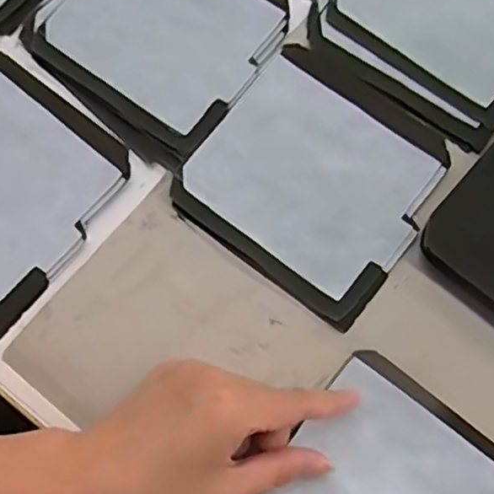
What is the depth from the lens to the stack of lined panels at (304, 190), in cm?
39.7
